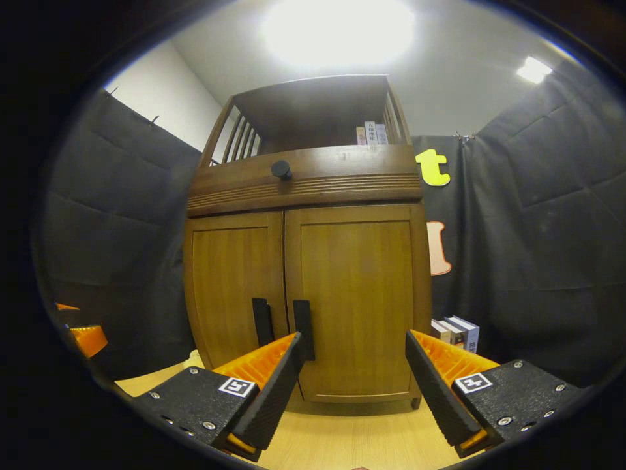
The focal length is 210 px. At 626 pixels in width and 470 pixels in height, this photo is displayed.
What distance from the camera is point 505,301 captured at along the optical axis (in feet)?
1.720

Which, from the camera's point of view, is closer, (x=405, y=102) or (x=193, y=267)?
(x=193, y=267)

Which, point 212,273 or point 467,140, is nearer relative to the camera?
point 212,273

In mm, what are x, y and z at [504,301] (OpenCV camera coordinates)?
(745, 308, 531)

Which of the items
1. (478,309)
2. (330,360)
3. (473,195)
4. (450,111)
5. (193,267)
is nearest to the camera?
(330,360)

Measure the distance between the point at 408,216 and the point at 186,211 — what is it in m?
0.521

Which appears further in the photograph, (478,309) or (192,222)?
(478,309)

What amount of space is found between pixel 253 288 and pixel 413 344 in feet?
1.164

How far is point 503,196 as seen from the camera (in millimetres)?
624

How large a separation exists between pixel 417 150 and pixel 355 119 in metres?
0.645

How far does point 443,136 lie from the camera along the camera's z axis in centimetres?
108.5

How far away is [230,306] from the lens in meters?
0.415

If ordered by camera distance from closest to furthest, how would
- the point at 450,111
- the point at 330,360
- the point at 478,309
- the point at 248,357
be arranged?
the point at 248,357, the point at 330,360, the point at 478,309, the point at 450,111

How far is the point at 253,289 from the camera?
1.341ft

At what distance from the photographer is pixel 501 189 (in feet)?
2.086

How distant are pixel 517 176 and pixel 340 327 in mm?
939

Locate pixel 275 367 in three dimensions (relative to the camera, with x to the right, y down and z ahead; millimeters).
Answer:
(-27, 87, 100)

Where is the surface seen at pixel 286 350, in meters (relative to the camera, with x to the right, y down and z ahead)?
(-0.022, 0.088, 0.122)

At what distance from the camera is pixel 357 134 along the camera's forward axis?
0.693 m

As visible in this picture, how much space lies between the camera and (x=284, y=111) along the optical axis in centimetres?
71.5

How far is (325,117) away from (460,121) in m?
1.165

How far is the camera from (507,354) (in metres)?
0.417

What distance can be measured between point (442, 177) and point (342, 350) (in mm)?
1166
